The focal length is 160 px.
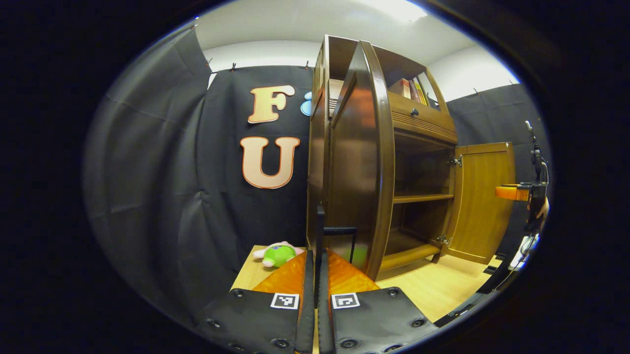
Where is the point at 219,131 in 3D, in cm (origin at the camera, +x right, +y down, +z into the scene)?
(-56.8, -32.5, 77.8)

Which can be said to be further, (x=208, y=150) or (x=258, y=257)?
(x=208, y=150)

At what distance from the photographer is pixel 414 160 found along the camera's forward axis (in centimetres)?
73.5

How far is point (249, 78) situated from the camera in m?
0.833

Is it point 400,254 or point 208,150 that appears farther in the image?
point 208,150

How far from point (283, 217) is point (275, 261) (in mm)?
366

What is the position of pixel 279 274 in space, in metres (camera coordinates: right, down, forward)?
(-0.025, 0.077, 0.092)

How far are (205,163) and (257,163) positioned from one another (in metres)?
0.314

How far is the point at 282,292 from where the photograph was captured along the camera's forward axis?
0.068 metres

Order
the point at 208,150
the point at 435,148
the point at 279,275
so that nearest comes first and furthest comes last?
the point at 279,275, the point at 435,148, the point at 208,150

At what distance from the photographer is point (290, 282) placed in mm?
81

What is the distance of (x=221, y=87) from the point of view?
0.761 meters

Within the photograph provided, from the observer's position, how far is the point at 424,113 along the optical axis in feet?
1.355

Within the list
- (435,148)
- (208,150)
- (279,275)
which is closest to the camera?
(279,275)

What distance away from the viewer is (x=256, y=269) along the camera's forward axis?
550mm

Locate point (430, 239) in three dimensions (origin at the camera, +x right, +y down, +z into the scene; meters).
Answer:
(0.581, 0.342, 0.571)

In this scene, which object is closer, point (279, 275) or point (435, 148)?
point (279, 275)

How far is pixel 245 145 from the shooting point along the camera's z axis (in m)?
0.820

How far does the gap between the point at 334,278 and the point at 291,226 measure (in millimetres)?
884

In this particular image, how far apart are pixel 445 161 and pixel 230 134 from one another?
1141 mm

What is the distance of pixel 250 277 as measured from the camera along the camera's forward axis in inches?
18.86

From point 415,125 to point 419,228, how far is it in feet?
2.035

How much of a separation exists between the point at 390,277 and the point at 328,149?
0.612 meters
